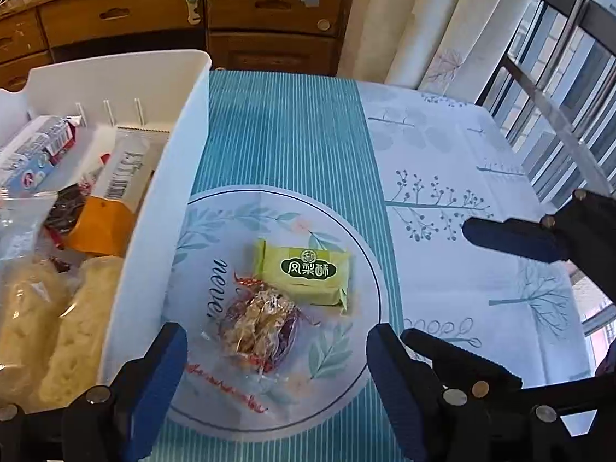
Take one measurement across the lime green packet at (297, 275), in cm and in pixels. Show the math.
Actual span ≈ 6.6 cm
Opposite edges: (254, 269), (348, 283)
Apparent span = √((348 - 254)² + (283 - 269)²) = 95 px
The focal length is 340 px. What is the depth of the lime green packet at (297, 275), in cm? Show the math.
Depth = focal length × actual span / apparent span = 340 × 6.6 / 95 = 23.6 cm
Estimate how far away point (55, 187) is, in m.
0.28
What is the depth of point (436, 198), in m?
0.30
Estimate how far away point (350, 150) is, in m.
0.33
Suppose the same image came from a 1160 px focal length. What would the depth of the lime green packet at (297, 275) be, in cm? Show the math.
Depth = focal length × actual span / apparent span = 1160 × 6.6 / 95 = 80.6 cm
